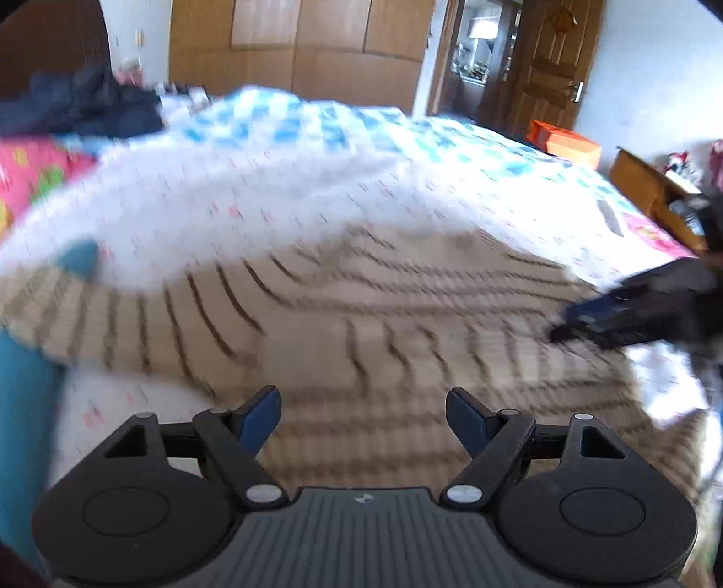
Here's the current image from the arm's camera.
How far off is the spot at pixel (331,81) from whoever took this picture? (in millimetres) Tell me briefly.

1951 mm from the camera.

Check whether the distance from the camera to the spot at pixel (206,45) is below 3000 mm.

yes

Okay, the spot at pixel (427,352) versus the spot at pixel (304,52): which one's closer to the camera? Tell me briefly.

That would be the spot at pixel (427,352).

